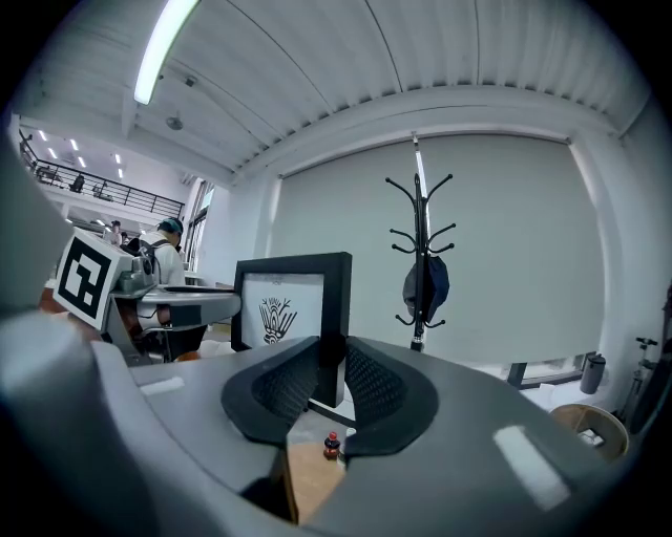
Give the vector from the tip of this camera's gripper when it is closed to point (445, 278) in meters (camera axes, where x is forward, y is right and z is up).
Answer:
(0.448, 0.446, -0.011)

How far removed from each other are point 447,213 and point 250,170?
8.706ft

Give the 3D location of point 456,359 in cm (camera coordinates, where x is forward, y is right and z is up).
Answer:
(86.2, 86.1, -68.9)

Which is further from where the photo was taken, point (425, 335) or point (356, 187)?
point (356, 187)

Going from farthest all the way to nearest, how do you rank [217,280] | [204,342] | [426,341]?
[217,280] > [204,342] > [426,341]

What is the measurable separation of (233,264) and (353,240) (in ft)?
5.723

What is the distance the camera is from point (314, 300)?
11.5 centimetres

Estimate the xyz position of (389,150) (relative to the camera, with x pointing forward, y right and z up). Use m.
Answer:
(1.325, 0.530, 1.100)

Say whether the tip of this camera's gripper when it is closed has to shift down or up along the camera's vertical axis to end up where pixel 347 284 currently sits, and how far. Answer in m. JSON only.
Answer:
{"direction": "up", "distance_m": 0.037}

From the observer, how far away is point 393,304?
1150mm

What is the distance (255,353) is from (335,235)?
144.1 cm

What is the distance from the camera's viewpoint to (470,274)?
35.57 inches

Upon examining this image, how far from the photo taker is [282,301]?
4.89 inches

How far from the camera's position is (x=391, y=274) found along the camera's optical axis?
1189 millimetres

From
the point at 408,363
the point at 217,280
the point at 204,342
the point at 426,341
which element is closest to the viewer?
the point at 408,363

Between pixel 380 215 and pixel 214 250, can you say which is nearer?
pixel 380 215

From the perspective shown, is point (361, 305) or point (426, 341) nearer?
point (426, 341)

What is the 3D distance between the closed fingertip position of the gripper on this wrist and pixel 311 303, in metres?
0.026

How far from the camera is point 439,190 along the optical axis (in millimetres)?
1070

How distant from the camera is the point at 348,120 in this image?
127.4cm

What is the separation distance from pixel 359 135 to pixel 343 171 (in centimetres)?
41.0

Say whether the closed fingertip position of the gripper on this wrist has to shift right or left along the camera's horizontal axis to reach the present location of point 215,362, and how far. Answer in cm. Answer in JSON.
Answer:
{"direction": "left", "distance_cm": 5.0}

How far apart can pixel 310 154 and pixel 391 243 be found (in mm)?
1424

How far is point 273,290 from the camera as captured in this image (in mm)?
130

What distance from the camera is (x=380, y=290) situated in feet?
3.977

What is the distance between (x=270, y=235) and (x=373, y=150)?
1.576 metres

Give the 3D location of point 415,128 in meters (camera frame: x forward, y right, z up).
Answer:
(1.119, 0.746, 1.248)
